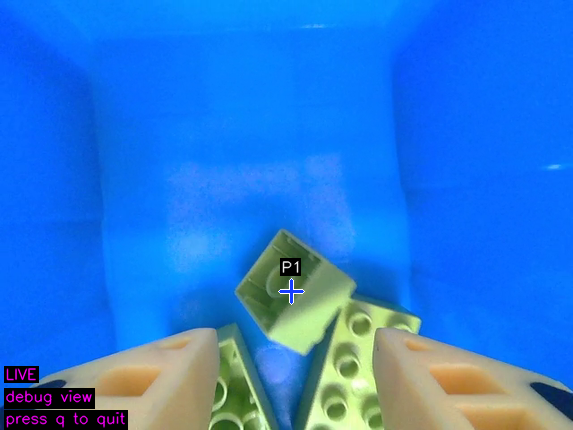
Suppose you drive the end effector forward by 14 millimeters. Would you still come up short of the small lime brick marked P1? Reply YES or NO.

YES

